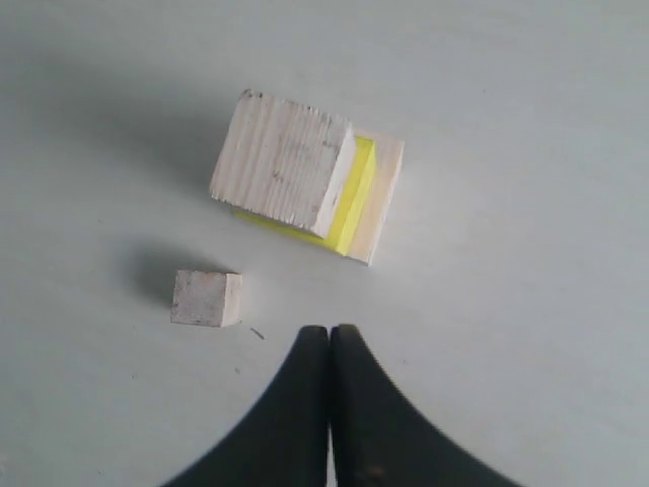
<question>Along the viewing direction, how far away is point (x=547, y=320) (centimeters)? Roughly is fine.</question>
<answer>37 centimeters</answer>
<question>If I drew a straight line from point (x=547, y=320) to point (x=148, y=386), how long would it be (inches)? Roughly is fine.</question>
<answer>12 inches</answer>
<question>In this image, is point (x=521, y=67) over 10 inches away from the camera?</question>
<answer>Yep</answer>
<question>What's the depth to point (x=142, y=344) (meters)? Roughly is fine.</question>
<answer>0.41 meters</answer>
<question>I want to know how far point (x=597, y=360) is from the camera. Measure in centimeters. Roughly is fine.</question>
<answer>36 centimeters</answer>
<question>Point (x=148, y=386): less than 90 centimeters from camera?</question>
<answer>Yep</answer>
